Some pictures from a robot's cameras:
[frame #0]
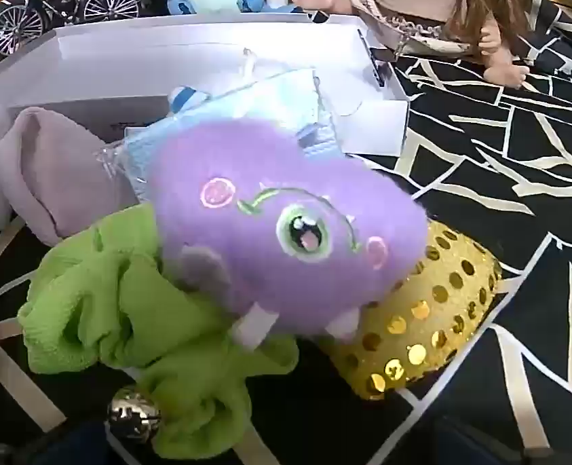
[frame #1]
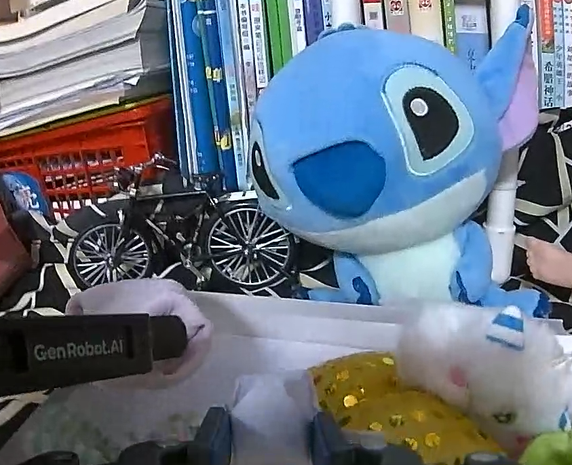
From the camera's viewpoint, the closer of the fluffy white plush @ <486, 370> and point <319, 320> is the fluffy white plush @ <486, 370>.
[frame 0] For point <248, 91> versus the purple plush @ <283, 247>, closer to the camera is the purple plush @ <283, 247>.
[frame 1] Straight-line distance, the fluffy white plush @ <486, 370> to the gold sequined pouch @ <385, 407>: 4 centimeters.
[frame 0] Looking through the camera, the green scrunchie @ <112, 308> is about 12 centimeters away.
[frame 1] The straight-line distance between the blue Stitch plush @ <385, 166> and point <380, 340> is 10 centimeters.
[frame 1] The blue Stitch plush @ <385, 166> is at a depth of 23 centimeters.
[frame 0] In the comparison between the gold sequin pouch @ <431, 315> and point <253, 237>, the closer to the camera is point <253, 237>.
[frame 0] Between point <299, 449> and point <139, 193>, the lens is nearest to point <299, 449>.
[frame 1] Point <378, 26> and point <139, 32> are 17 centimeters apart.
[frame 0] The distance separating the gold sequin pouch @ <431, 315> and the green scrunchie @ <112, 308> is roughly 9 centimeters.
